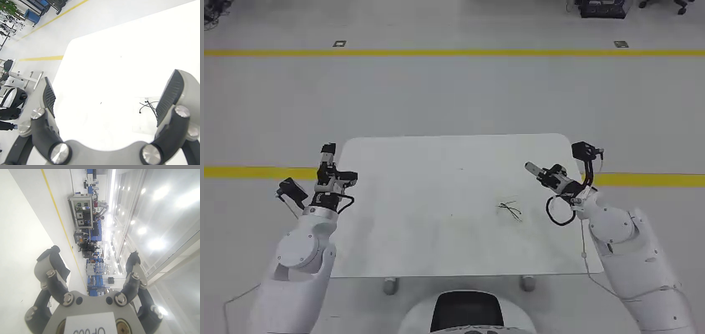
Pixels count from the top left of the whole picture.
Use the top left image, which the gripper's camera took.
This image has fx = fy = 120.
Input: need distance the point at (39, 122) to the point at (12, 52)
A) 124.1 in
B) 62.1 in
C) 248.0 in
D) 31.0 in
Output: C) 248.0 in
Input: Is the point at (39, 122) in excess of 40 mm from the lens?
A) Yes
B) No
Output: A) Yes
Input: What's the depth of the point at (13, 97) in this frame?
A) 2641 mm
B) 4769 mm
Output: A) 2641 mm
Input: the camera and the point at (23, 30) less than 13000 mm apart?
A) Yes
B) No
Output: A) Yes
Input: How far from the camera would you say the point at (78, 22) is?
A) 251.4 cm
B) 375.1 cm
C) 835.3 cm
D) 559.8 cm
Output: A) 251.4 cm
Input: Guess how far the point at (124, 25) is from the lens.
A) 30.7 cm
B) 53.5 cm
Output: B) 53.5 cm
